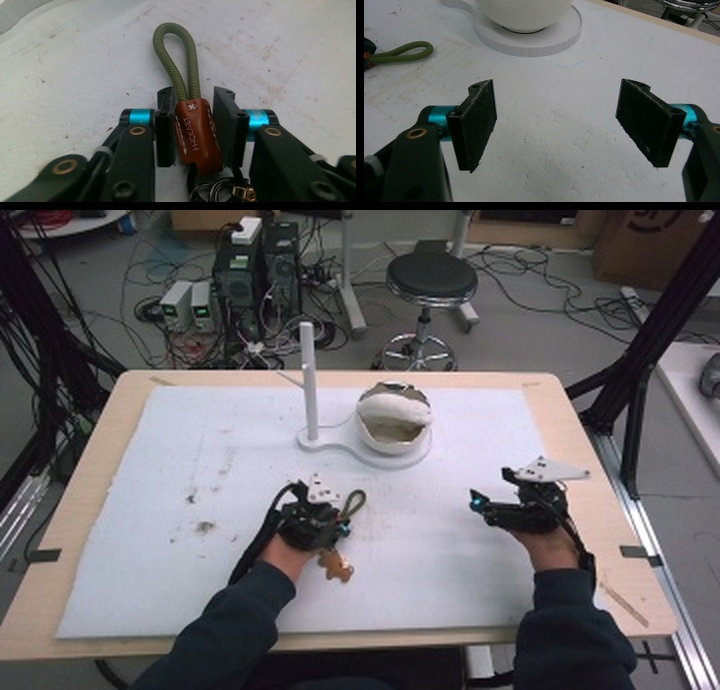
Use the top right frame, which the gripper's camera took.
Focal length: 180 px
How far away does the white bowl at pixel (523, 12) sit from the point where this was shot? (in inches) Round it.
8 in
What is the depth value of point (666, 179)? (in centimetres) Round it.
15 cm
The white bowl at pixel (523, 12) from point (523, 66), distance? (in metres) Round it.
0.06 m
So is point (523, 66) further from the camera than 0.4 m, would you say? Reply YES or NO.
NO
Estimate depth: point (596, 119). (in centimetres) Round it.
19 cm
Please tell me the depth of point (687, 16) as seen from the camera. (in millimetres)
1563 mm
